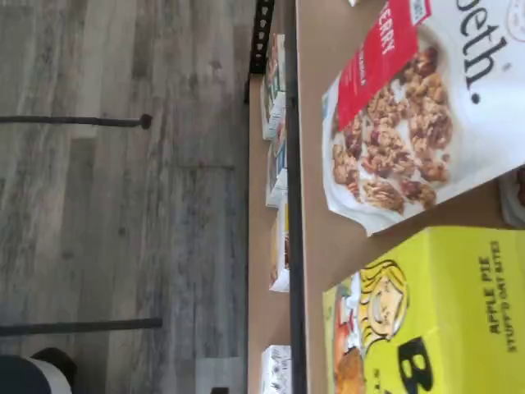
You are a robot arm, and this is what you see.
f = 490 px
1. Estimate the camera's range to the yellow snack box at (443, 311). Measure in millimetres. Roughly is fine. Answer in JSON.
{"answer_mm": 181}
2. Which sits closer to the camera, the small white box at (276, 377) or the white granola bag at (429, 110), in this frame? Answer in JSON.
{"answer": "white granola bag"}
